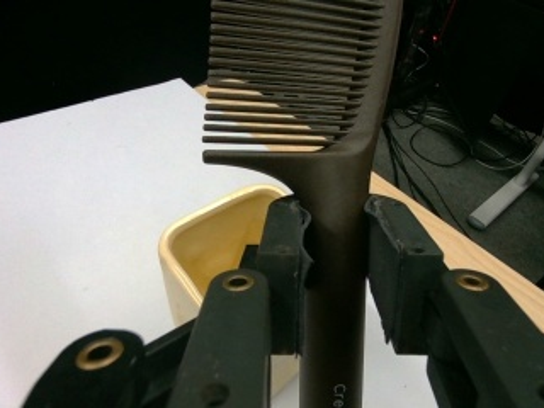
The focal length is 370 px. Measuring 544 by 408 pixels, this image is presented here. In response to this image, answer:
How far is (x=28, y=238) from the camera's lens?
1.052 feet

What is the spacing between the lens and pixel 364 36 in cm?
8.9

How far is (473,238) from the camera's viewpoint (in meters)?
1.223

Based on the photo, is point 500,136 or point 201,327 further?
point 500,136

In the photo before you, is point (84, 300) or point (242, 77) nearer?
point (242, 77)

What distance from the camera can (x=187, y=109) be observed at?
1.554 ft

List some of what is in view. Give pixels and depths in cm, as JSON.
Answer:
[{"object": "dark ridged plastic comb", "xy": [318, 111], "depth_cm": 9.1}]

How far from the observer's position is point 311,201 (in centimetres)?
9.0

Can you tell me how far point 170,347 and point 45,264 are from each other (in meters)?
0.288

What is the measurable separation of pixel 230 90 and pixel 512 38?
1506mm

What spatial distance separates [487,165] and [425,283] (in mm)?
1715

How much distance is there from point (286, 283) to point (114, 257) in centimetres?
27.6

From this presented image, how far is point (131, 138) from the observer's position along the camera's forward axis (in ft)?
1.391

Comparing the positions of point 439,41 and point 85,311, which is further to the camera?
point 439,41

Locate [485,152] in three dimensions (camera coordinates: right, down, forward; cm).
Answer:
(95.4, -23.2, 157.0)

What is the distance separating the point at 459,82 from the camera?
5.086 feet

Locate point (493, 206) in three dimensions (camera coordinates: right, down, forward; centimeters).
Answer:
(82.0, 1.0, 129.5)

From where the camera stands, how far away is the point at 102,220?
0.339m
